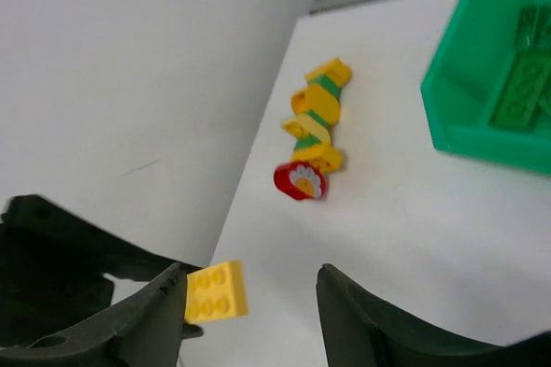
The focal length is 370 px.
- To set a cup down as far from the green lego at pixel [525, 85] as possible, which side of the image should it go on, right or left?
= left
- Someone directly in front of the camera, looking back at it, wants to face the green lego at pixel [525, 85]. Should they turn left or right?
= left
